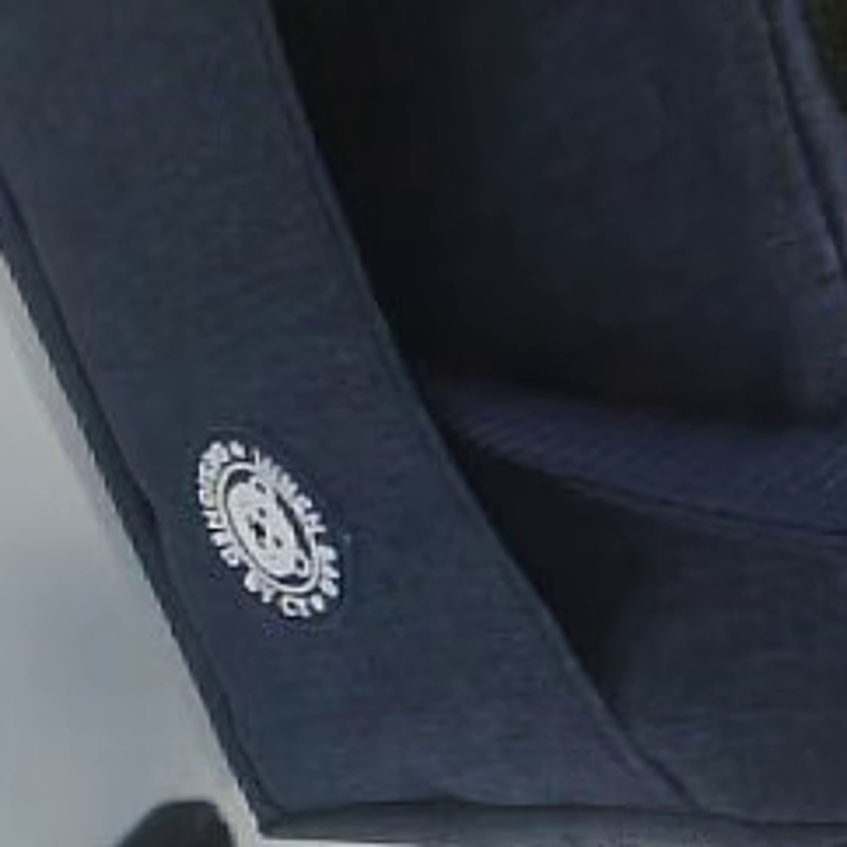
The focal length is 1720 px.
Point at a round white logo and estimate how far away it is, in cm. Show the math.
Location: (278, 530)
Opposite edges: (201, 456), (330, 603)
Span in the image = sqrt((330 - 201)**2 + (603 - 456)**2) = 196 px
Actual span ~ 3.1 cm
Distance = focal length * actual span / span in the image = 1720 * 3.1 / 196 = 27.2 cm
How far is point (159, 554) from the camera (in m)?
0.30
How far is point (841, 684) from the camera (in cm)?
20.2
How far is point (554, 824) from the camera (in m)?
0.26
